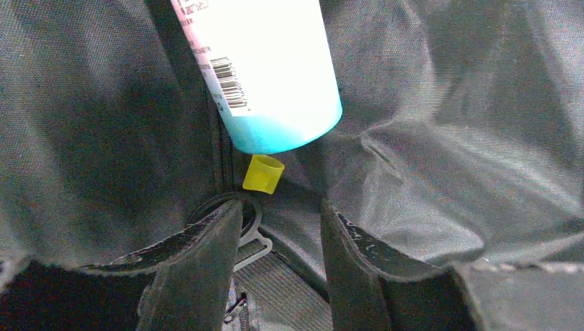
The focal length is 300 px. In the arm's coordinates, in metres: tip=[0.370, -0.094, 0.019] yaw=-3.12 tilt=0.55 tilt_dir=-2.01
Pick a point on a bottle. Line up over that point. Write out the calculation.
Bottle: at (258, 43)
Where the gripper would land: (279, 202)
Offset right in the image ≈ -0.012 m
Offset up in the image ≈ 0.074 m
Image right, in the arm's axes = (cos(yaw), sin(yaw)) = (cos(-3.12), sin(-3.12)) = (-1.000, -0.022)
Image up, in the arm's axes = (-sin(yaw), cos(yaw)) = (0.022, -1.000)
Move = offset right × image right + offset up × image up = -0.012 × (-1.000, -0.022) + 0.074 × (0.022, -1.000) = (0.014, -0.074) m
Target = tip + move = (0.370, -0.094) + (0.014, -0.074) = (0.384, -0.168) m
Distance to move = √(0.014² + (-0.074)²) = 0.075 m
Lined up already (within 0.02 m)? 0.075 ≥ 0.02, so no
